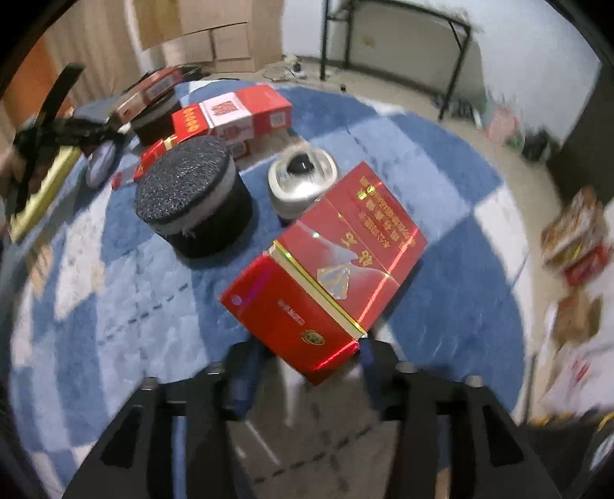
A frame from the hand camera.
> Which of these is closer to the viewer: the spot at pixel column 221, row 122 or the spot at pixel column 461, row 434?
the spot at pixel column 461, row 434
> Nearer to camera: the spot at pixel column 234, row 128, or the spot at pixel column 190, row 336?
the spot at pixel column 190, row 336
> In this picture, how far from the camera is the spot at pixel column 263, row 81?
121.9 cm
> Based on this photo, what's the distance between the spot at pixel column 221, row 122 and the spot at pixel column 360, row 410?
24.1 cm
> Work out how far the spot at pixel column 263, row 81 is from the spot at pixel column 461, row 434.
174.8 cm
